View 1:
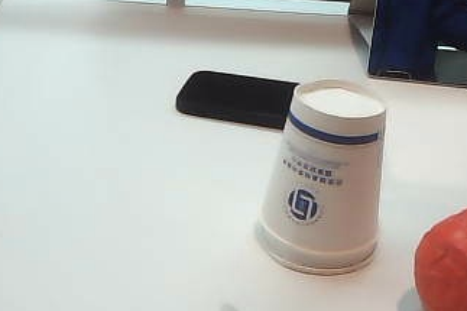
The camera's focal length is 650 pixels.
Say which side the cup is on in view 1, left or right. Right.
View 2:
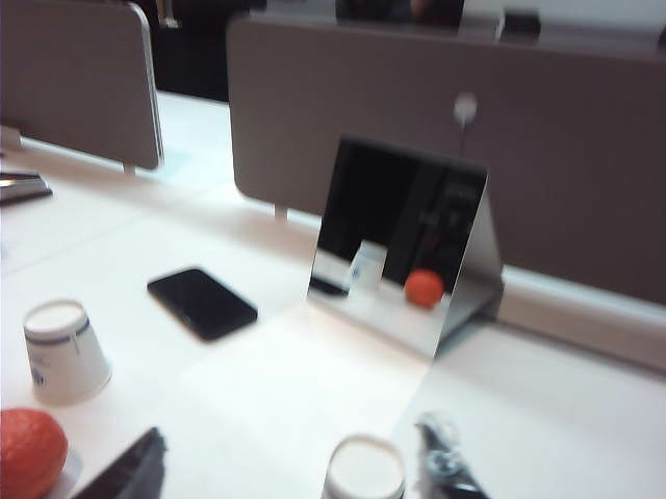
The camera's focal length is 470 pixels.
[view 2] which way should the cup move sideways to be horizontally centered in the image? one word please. Right.
